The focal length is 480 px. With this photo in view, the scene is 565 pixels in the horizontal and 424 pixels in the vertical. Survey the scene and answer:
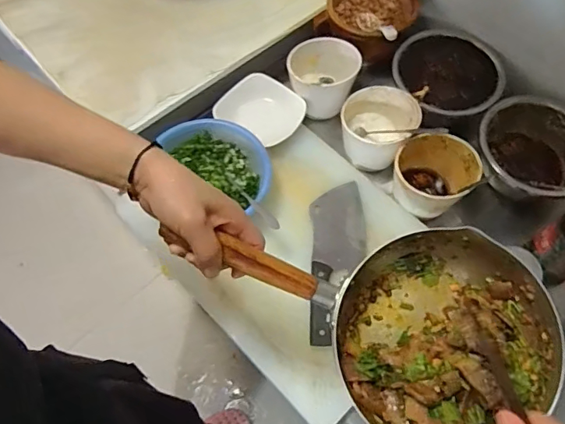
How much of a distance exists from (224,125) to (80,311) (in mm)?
974

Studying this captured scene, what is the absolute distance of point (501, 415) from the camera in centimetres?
26.8

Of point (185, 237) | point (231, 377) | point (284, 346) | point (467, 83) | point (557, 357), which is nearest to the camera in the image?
point (185, 237)

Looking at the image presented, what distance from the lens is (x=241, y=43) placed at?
814 millimetres

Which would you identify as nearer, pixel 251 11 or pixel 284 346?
pixel 284 346

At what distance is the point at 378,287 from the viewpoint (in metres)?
0.50

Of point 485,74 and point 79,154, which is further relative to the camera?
point 485,74

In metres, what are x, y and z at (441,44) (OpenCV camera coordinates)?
(0.260, -0.273, 0.783)

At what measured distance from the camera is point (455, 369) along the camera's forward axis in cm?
46.2

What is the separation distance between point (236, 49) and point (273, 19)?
9.7cm

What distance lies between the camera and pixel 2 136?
379mm

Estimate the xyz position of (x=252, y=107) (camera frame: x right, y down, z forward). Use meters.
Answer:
(-0.049, -0.168, 0.771)

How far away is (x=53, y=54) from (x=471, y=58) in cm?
65.4

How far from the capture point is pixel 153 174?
1.257ft

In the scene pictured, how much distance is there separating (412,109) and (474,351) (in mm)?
411

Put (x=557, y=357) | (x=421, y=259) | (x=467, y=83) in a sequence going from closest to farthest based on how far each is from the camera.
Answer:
1. (x=557, y=357)
2. (x=421, y=259)
3. (x=467, y=83)

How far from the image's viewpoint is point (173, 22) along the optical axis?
2.756 ft

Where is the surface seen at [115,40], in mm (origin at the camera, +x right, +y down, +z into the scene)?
(-279, -288, 802)

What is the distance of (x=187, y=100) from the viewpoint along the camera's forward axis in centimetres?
75.3

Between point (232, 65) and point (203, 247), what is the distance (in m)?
0.48

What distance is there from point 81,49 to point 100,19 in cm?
9.1

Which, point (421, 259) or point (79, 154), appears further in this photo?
point (421, 259)

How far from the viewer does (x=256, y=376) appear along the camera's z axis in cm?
134.7
